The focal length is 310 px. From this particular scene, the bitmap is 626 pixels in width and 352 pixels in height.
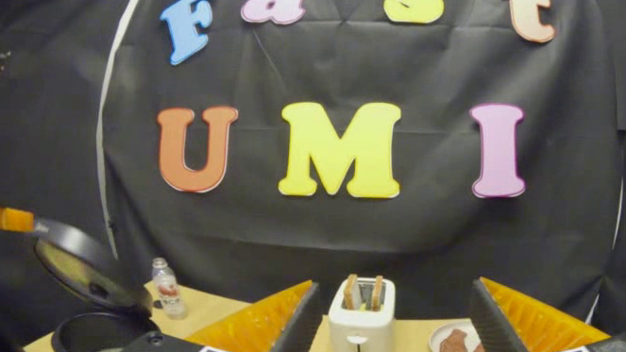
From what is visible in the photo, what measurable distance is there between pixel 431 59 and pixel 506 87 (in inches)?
10.32

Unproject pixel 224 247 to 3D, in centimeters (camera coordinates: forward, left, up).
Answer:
(96.8, 30.8, -26.7)

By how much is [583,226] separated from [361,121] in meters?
0.83

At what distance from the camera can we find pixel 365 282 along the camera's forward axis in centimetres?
66.4

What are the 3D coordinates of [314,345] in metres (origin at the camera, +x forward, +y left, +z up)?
(0.626, 0.024, -0.458)

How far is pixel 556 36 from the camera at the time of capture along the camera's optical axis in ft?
2.29

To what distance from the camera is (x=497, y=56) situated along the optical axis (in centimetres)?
76.3

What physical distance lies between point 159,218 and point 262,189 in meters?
0.44

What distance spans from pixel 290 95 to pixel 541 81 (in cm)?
81.3

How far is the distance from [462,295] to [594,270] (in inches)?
20.06

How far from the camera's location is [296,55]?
0.91 metres

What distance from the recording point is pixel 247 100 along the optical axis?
947mm

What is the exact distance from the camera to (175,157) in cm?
99.2

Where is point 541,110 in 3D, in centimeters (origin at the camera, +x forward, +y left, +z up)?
(71.7, -68.9, 23.2)

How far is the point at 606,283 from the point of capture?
621mm

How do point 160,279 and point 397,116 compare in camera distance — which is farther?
point 397,116

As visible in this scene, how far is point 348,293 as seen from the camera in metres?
0.58

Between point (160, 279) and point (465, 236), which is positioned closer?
point (160, 279)

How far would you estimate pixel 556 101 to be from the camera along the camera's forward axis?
70.8 cm

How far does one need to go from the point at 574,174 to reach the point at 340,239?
2.583 feet
